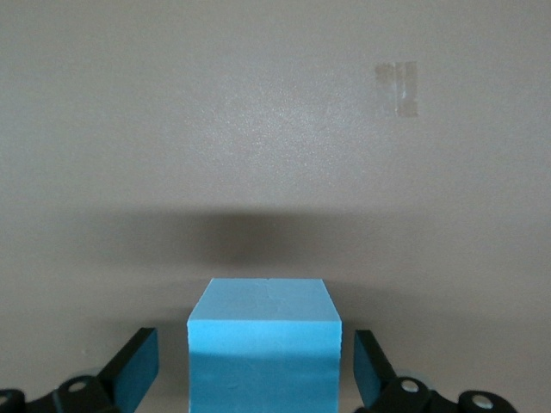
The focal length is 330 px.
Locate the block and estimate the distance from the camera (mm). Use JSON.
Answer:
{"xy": [264, 345], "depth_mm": 131}

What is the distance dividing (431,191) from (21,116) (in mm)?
222

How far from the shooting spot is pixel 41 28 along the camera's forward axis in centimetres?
16.9

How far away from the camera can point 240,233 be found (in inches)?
7.19

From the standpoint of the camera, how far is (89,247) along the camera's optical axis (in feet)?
0.593

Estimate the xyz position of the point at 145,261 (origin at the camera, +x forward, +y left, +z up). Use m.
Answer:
(0.182, 0.073, -0.028)

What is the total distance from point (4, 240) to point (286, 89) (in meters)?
0.172

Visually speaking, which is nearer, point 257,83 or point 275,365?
point 275,365

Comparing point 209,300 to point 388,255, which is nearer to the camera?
point 209,300

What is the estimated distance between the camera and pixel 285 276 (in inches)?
7.29

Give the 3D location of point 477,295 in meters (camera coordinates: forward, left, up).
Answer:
(0.189, -0.114, -0.049)

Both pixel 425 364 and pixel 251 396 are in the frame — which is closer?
pixel 251 396

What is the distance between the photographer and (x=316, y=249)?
0.184 meters

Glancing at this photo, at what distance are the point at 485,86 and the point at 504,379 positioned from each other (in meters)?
0.169

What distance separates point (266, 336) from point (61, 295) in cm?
12.7

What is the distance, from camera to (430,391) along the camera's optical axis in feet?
0.336

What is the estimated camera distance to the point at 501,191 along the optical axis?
184mm

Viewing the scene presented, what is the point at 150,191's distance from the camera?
0.179 m
